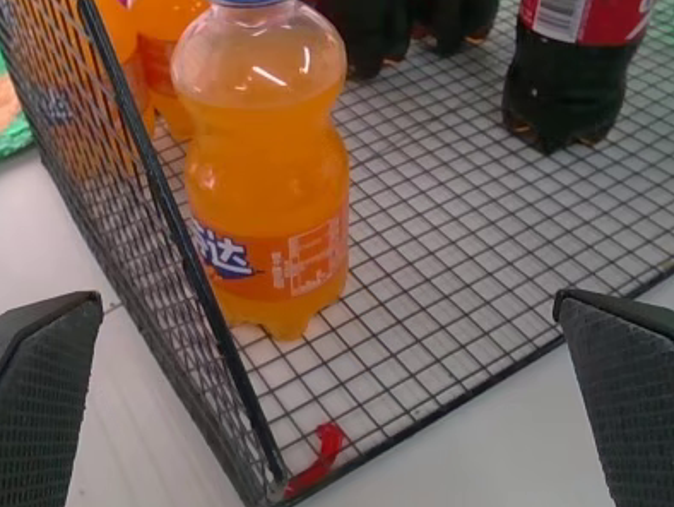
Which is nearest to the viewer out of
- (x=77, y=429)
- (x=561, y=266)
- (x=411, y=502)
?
(x=77, y=429)

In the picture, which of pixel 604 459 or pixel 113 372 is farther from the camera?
pixel 113 372

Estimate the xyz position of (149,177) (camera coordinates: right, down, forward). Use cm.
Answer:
(-5.0, -2.0, 17.5)

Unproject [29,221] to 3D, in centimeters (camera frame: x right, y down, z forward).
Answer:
(-16.3, -1.7, 34.2)

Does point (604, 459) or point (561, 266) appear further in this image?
point (561, 266)

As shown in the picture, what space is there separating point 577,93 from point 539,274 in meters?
0.106

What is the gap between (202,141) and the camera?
0.779ft

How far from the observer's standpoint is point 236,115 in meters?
0.214

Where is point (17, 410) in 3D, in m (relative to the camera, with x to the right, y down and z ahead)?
(-0.035, 0.017, 0.071)

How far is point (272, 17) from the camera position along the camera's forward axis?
0.682ft

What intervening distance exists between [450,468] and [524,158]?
0.191 meters

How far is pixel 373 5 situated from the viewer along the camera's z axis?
1.318 feet

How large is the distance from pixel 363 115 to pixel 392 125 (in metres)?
0.019

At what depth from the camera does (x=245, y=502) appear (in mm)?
234

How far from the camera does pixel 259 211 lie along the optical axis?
0.239m

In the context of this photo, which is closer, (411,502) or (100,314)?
(100,314)

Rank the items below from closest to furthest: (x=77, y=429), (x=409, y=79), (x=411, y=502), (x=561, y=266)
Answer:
(x=77, y=429)
(x=411, y=502)
(x=561, y=266)
(x=409, y=79)

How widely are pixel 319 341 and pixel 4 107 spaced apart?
0.852 ft

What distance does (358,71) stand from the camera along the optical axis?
427 millimetres

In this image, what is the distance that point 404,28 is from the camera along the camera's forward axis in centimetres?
42.2

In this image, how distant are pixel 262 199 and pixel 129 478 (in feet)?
0.373

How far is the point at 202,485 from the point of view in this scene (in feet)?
0.787

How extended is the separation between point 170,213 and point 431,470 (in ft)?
0.455
